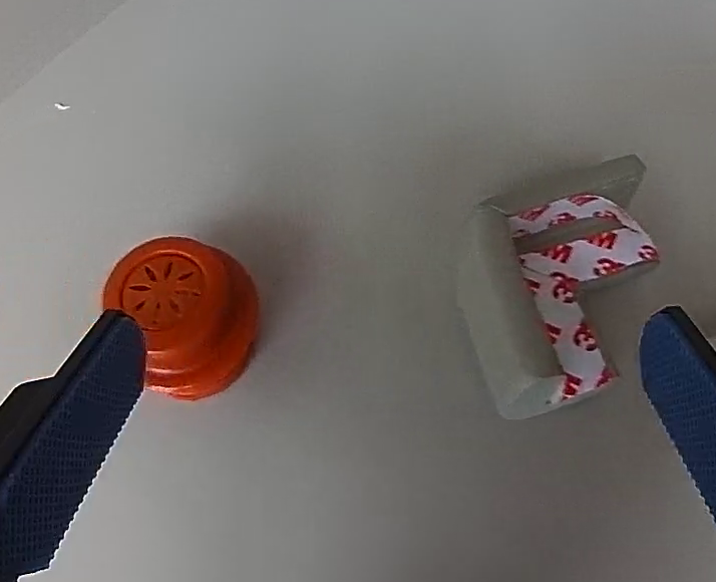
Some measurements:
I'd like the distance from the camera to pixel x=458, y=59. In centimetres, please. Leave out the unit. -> 23.6
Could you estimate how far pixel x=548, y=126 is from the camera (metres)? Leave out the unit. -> 0.214
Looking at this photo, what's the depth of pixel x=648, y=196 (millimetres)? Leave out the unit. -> 195
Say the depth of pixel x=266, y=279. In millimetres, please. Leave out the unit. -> 189
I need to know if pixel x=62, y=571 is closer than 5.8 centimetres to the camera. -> No
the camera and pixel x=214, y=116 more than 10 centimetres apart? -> Yes
